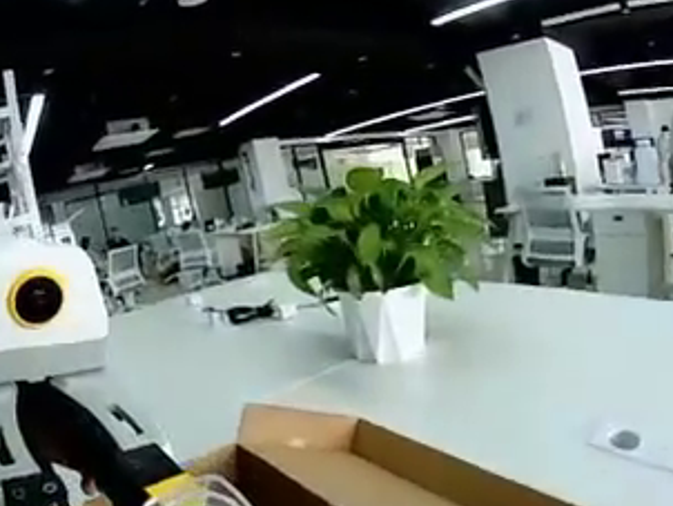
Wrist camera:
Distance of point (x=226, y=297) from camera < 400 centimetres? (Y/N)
Y

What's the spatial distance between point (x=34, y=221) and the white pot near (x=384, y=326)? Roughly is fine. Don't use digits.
One hundred eighty-seven centimetres

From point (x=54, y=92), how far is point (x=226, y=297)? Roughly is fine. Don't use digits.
Three hundred seventy-four centimetres

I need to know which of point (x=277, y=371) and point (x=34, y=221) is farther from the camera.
Point (x=34, y=221)

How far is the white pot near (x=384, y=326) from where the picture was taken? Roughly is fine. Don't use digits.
Seventy-seven centimetres

